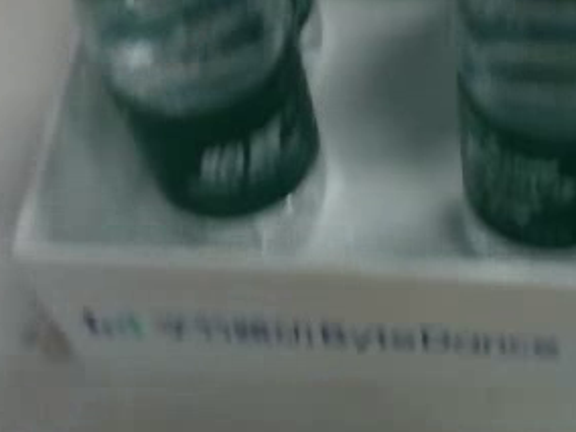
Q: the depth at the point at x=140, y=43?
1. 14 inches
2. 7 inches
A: 1
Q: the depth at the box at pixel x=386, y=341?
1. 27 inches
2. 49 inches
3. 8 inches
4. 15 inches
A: 4
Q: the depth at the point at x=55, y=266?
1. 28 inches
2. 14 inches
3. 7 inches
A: 2
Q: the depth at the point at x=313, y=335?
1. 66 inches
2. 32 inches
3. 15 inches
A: 3
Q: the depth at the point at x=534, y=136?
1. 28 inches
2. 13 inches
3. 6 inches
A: 2
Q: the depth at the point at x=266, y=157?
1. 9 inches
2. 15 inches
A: 2
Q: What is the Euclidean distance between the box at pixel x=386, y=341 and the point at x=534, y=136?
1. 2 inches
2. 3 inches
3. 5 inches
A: 2
